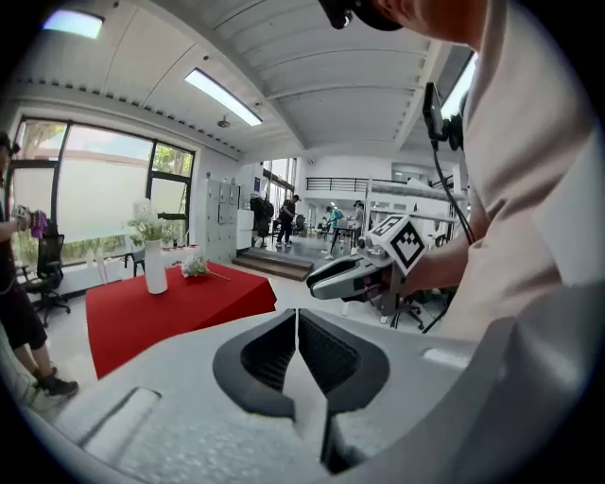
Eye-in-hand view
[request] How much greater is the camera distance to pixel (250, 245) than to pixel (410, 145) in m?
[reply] 1.69
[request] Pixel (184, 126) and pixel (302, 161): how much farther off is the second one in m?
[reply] 3.29
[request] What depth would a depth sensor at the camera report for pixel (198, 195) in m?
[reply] 2.53
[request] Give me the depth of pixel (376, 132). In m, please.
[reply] 2.19
